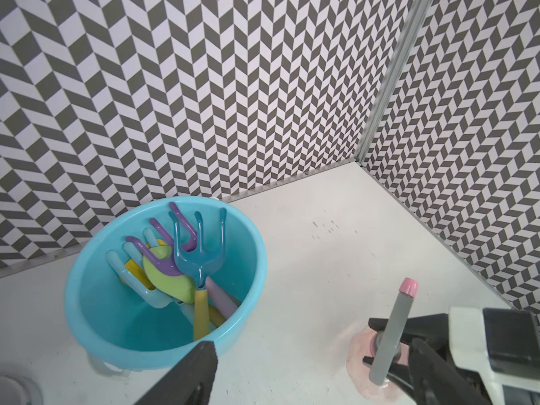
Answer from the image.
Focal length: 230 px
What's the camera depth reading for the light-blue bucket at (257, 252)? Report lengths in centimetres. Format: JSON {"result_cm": 31.9}
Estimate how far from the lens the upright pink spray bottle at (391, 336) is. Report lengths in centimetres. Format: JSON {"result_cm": 19.8}
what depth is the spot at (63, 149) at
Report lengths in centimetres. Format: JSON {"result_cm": 40.9}
